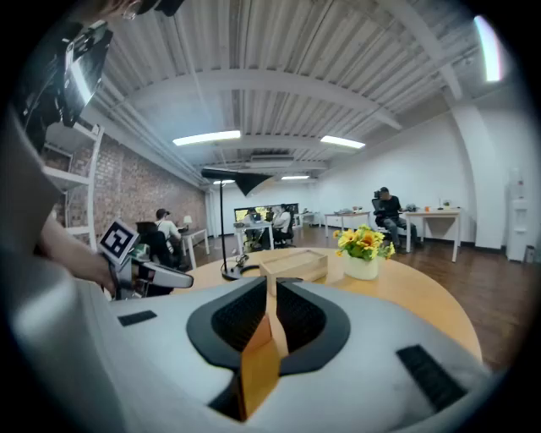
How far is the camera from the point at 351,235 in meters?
0.40

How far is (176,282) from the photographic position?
19.0 centimetres

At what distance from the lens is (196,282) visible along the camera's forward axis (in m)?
0.47

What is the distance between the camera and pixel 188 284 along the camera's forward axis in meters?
0.20

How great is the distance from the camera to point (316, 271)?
17.05 inches

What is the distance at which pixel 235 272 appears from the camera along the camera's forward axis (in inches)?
20.21

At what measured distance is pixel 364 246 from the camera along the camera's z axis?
0.35m

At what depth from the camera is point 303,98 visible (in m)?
1.81

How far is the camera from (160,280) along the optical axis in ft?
0.56
